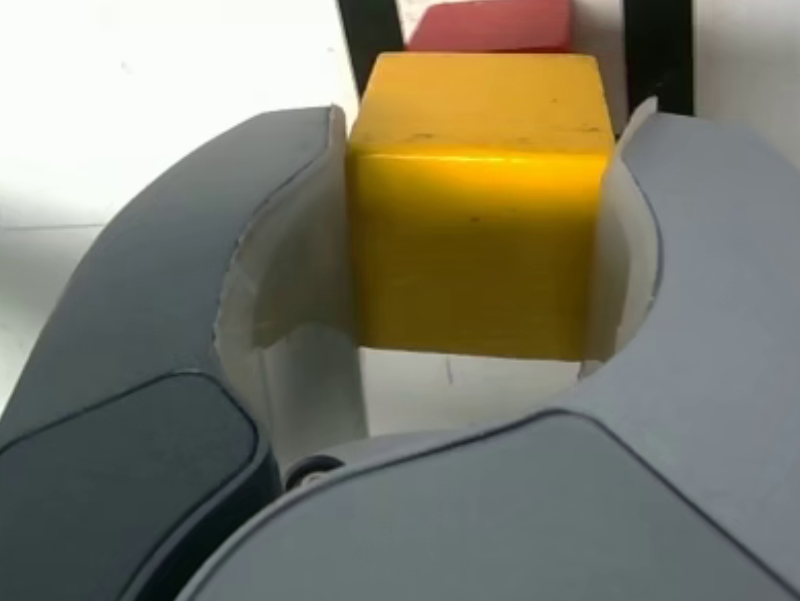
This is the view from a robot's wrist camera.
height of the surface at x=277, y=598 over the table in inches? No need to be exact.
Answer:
Its height is 8 in.
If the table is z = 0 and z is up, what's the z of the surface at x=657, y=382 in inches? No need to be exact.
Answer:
Its height is 7 in.
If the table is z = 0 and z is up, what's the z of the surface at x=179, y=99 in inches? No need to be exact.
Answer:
It's 0 in up.
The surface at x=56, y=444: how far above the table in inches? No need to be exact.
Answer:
It's 7 in up.
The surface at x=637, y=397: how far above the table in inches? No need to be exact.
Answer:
It's 7 in up.
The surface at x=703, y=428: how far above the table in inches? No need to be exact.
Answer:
It's 7 in up.
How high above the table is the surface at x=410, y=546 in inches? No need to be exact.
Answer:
It's 7 in up.
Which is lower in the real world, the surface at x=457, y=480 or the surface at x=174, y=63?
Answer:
The surface at x=174, y=63 is lower.
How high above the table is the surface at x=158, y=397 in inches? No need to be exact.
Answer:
Its height is 7 in.
